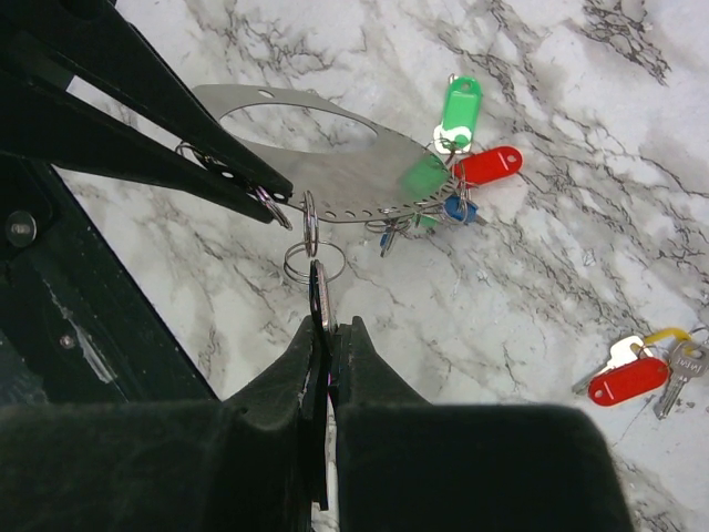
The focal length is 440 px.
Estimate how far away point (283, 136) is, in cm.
31.5
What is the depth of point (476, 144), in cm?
29.0
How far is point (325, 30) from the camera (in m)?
0.31
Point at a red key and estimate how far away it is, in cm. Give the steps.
Position in the image: (634, 379)
Endpoints: (589, 397), (666, 365)
Size in the image = √((666 − 589)² + (397 − 365)²) = 83 px
Real size ≈ 5.0 cm
Distance from the camera = focal length × real size ÷ size in the image = 440 × 5.0 ÷ 83 = 26.5 cm
